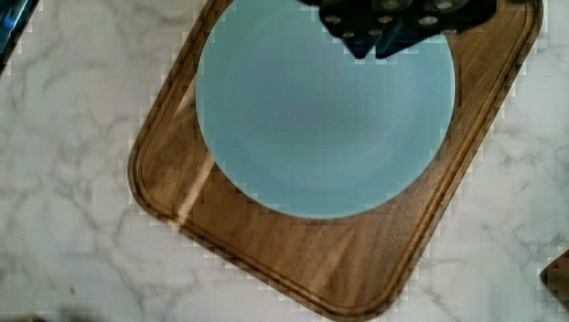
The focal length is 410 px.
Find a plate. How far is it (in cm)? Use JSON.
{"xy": [325, 124], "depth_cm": 42.1}
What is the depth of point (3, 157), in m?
0.495
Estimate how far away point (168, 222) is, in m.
0.456
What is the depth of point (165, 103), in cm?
45.8
